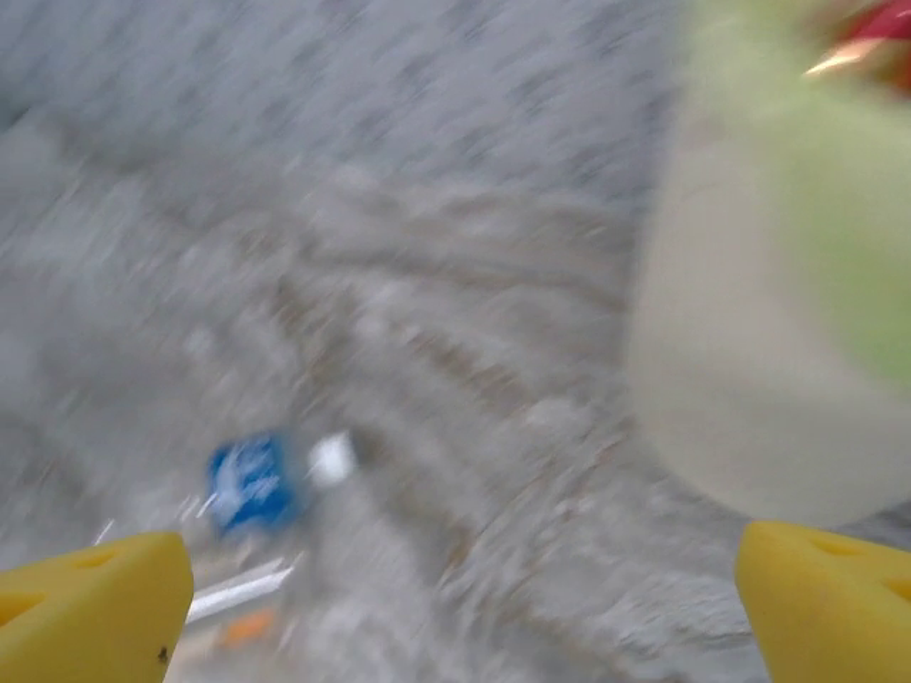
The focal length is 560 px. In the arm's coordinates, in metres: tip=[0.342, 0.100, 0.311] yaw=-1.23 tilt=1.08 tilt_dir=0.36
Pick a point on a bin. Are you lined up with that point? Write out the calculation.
Bin: at (755, 327)
Spot straight below the gripper: below the picture
Gap right in the picture ≈ 0.122 m
Gap up in the picture ≈ 0.117 m
Picture right, in the arm's axes = (cos(yaw), sin(yaw)) = (cos(-1.23), sin(-1.23)) = (0.334, -0.942)
Picture up, in the arm's axes = (-sin(yaw), cos(yaw)) = (0.942, 0.334)
Move = gap right × picture right + gap up × picture up = 0.122 × (0.334, -0.942) + 0.117 × (0.942, 0.334) = (0.151, -0.076) m
New position = tip + move = (0.342, 0.100) + (0.151, -0.076) = (0.493, 0.024) m
Length of the move = √(0.151² + (-0.076)²) = 0.169 m
Lined up (within 0.02 m)? 0.169 ≥ 0.02, so no
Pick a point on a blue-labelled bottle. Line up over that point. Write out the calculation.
Blue-labelled bottle: at (254, 481)
Spot straight below the gripper: below the picture
Gap right in the picture ≈ -0.143 m
Gap up in the picture ≈ 0.113 m
Picture right, in the arm's axes = (cos(yaw), sin(yaw)) = (cos(-1.23), sin(-1.23)) = (0.334, -0.942)
Picture up, in the arm's axes = (-sin(yaw), cos(yaw)) = (0.942, 0.334)
Move = gap right × picture right + gap up × picture up = -0.143 × (0.334, -0.942) + 0.113 × (0.942, 0.334) = (0.059, 0.172) m
New position = tip + move = (0.342, 0.100) + (0.059, 0.172) = (0.401, 0.272) m
Length of the move = √(0.059² + 0.172²) = 0.182 m
Lined up before moving (within 0.02 m)? 0.182 ≥ 0.02, so no
